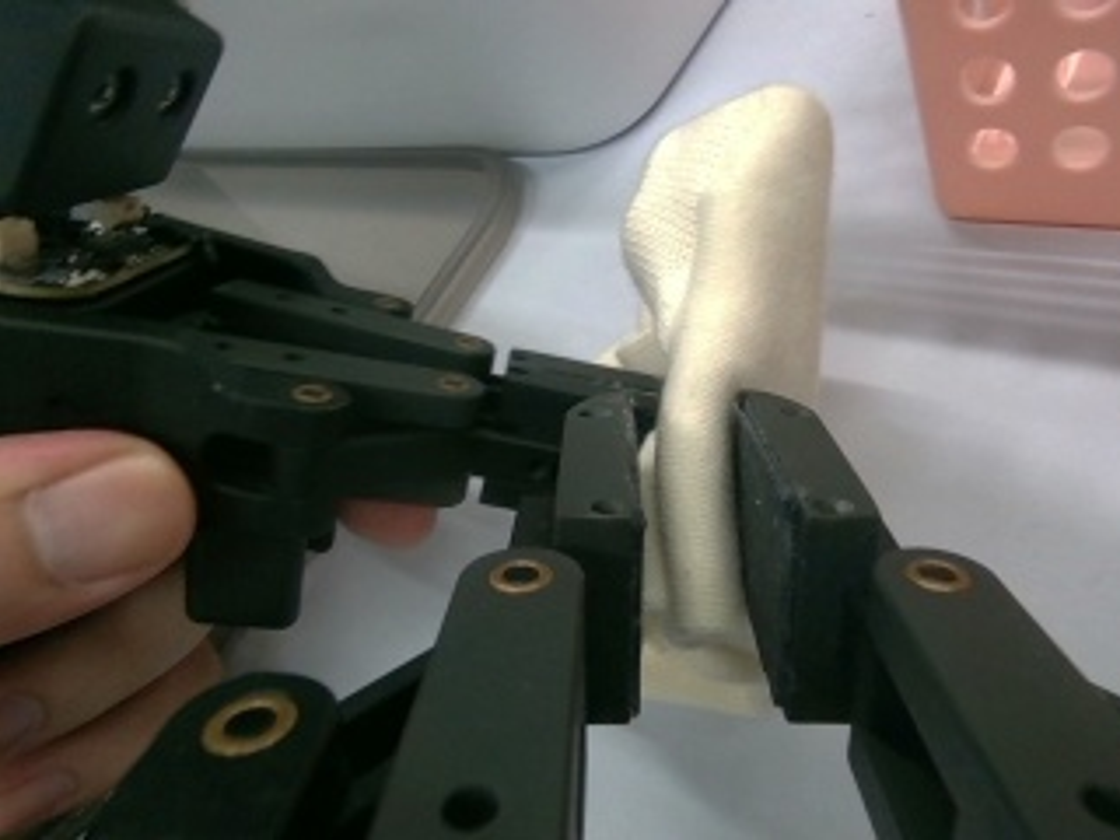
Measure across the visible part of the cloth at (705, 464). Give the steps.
True span ≈ 7.7 cm
Endpoints: (688, 701), (731, 104)
Span in pixels = sqrt((731 - 688)^2 + (701 - 104)^2) = 599 px
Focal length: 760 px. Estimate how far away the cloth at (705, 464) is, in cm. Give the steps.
Distance = focal length * true span / span in pixels = 760 * 7.7 / 599 = 9.8 cm
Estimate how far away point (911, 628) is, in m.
0.060
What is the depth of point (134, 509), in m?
0.095
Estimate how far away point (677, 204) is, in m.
0.098
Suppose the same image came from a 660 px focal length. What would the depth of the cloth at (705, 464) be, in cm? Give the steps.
Distance = focal length * true span / span in pixels = 660 * 7.7 / 599 = 8.5 cm
